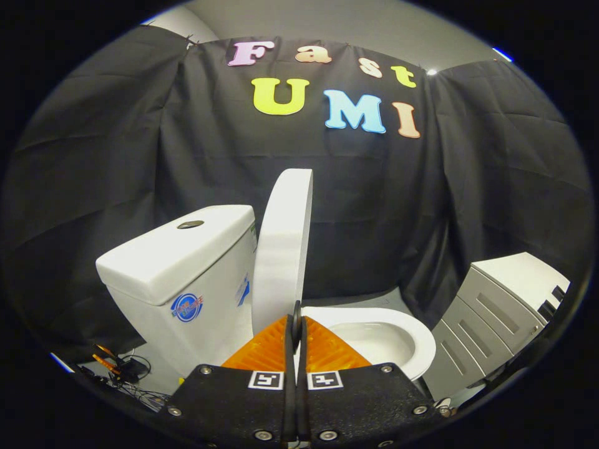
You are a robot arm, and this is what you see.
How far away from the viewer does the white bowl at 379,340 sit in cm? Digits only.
43.3
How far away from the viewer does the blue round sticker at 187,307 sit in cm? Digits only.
17.3
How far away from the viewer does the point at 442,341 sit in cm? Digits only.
43.8
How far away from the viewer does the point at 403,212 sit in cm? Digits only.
110.1
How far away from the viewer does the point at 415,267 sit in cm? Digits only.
114.1
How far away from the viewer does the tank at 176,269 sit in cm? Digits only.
16.6
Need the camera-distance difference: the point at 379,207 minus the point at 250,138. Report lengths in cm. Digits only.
15.2
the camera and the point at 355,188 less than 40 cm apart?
nope
